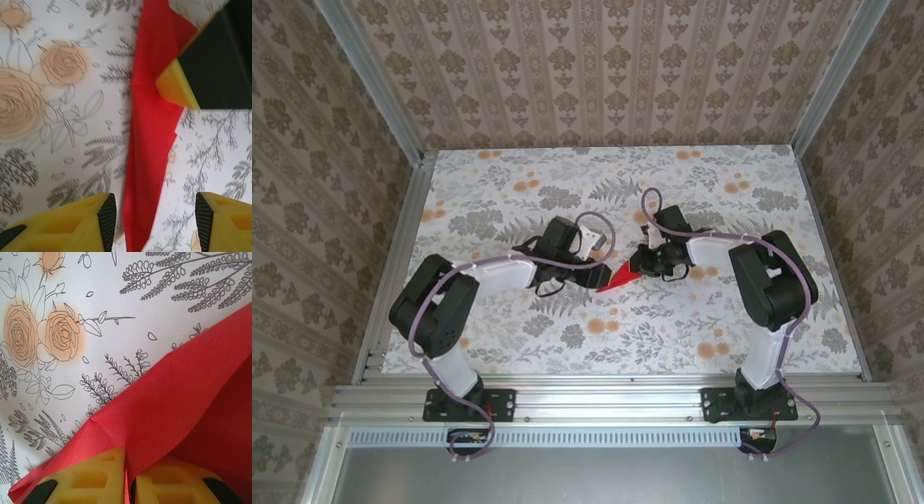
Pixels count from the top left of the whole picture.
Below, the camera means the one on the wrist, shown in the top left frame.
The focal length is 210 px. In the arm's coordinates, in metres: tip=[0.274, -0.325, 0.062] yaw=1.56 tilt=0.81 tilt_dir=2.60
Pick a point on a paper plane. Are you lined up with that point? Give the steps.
Paper plane: pixel (150, 131)
Where the gripper would land if lowered vertically: (122, 192)
Error right in the picture ≈ 0.017 m
Error up in the picture ≈ 0.041 m
Picture right, in the arm's axes = (cos(yaw), sin(yaw)) = (cos(1.56), sin(1.56)) = (0.011, 1.000)
Picture up, in the arm's axes = (-sin(yaw), cos(yaw)) = (-1.000, 0.011)
Move = error right × picture right + error up × picture up = 0.017 × (0.011, 1.000) + 0.041 × (-1.000, 0.011) = (-0.041, 0.017) m
New position = tip + move = (0.274, -0.325) + (-0.041, 0.017) = (0.233, -0.308) m
Length of the move = √((-0.041)² + 0.017²) = 0.044 m
Lined up (within 0.02 m)? 0.044 ≥ 0.02, so no
